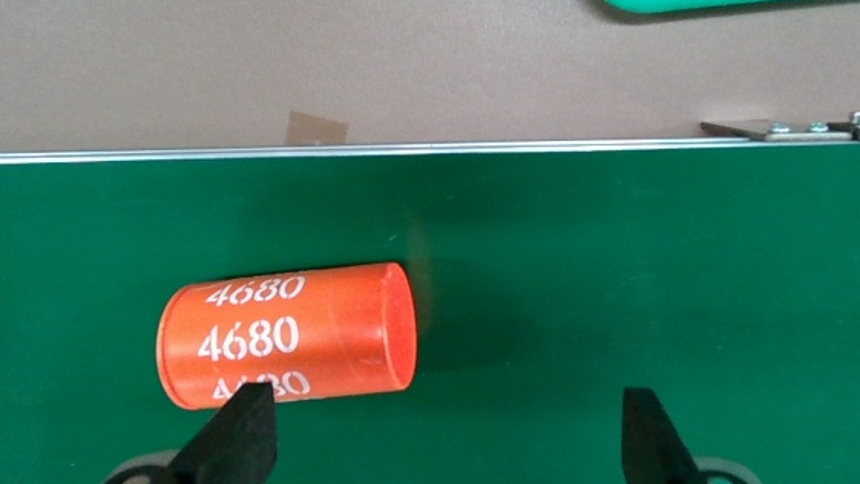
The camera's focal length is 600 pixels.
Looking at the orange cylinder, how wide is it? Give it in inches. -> 1.7in
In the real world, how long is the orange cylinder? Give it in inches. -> 3.5in
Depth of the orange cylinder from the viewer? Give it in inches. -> 7.8in
